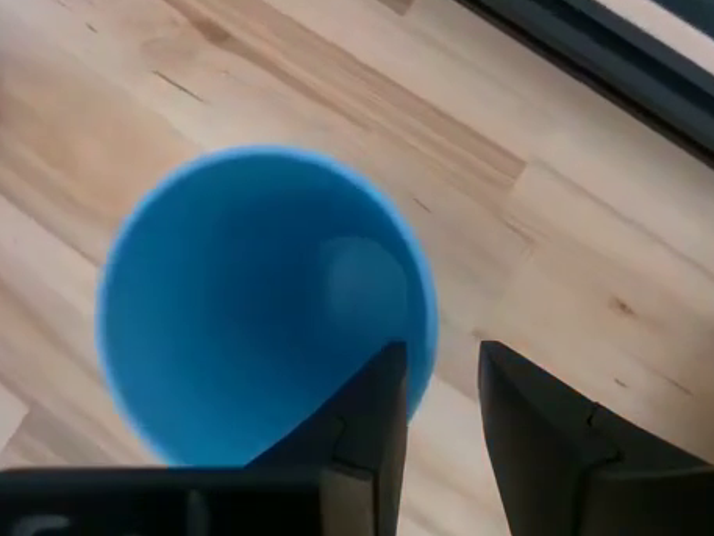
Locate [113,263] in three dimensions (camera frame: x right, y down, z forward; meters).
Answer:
(-0.056, -0.001, 0.122)

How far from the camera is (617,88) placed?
18.7cm

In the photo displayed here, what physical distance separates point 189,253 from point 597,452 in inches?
4.61

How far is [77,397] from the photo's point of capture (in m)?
0.239

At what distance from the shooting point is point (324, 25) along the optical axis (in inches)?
8.53

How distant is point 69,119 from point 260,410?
0.557ft

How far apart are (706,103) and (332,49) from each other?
0.150 m

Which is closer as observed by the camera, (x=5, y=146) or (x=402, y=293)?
(x=402, y=293)

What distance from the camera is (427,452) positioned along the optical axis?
0.681 ft

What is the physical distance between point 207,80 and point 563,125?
0.153 metres

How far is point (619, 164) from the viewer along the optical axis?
0.635ft

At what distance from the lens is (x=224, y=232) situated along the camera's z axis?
153 millimetres

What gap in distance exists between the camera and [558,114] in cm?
19.8

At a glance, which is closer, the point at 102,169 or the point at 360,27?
the point at 360,27

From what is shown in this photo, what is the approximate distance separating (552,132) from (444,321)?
0.089 m

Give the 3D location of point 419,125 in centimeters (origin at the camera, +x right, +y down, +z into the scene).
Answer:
(2.6, -5.9, 20.9)

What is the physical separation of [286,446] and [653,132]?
0.645ft

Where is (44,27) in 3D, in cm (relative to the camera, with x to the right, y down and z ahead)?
(-14.0, -10.9, 24.2)

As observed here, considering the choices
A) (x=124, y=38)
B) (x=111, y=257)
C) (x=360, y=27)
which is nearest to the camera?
(x=111, y=257)

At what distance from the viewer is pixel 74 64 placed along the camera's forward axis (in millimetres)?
239

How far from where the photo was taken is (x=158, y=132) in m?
0.231

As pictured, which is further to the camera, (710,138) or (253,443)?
(710,138)

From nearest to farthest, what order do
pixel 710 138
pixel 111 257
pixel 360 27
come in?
pixel 111 257, pixel 710 138, pixel 360 27
